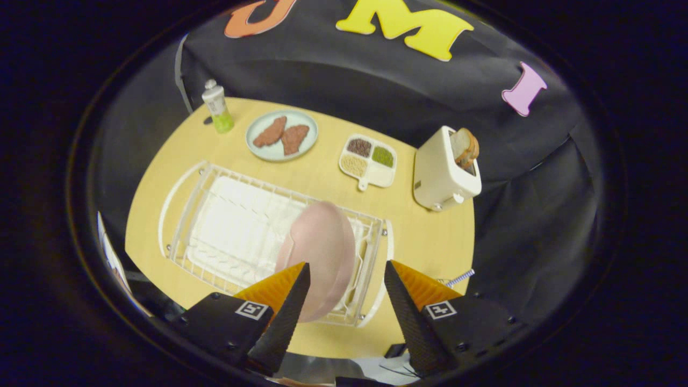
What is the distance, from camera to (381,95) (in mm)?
456

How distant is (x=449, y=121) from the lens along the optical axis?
1.572 ft

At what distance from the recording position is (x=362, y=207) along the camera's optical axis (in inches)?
16.75

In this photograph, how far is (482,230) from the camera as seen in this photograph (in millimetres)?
733

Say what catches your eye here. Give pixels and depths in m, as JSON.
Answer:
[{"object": "pale blue plate", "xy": [271, 152], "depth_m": 0.408}, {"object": "small white-and-green bottle", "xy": [217, 113], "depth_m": 0.314}, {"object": "striped blue-and-white handle", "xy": [460, 278], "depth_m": 0.257}, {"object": "dish rack", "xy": [215, 188], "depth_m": 0.329}, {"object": "cream boxy toaster", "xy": [443, 172], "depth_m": 0.348}]

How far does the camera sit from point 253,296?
81mm

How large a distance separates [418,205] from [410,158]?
0.614 ft

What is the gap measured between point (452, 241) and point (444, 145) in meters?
0.327

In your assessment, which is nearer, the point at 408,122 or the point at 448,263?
the point at 448,263

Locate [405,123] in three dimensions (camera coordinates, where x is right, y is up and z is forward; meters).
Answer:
(0.203, 0.304, 0.545)

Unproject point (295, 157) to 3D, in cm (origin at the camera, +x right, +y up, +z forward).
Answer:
(-13.5, 11.7, 41.5)

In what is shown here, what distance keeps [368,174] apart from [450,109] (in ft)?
1.295

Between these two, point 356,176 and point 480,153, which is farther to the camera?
point 480,153

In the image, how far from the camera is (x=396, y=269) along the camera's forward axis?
0.127 m

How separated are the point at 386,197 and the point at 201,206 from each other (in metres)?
0.481

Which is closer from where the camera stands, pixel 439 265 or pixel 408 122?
pixel 439 265

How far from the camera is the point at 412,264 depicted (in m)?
0.398

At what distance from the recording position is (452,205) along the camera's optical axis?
390 millimetres
